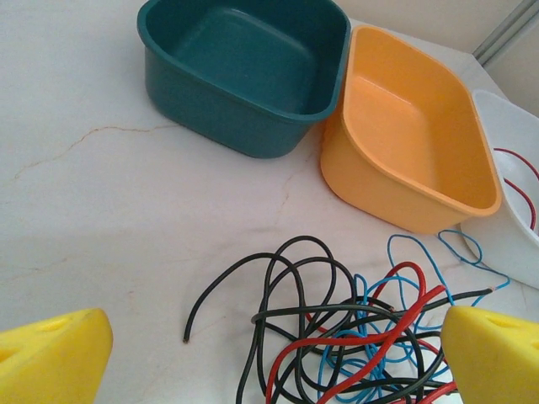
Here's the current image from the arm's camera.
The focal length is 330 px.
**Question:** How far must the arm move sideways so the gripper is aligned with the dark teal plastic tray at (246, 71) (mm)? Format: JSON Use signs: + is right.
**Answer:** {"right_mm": -29}

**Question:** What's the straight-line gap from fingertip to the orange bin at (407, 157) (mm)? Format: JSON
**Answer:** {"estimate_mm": 336}

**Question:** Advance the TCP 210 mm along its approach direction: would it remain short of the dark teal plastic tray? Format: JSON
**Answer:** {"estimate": true}

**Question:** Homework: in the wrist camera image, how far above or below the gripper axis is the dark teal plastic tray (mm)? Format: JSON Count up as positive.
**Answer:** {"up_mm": 44}

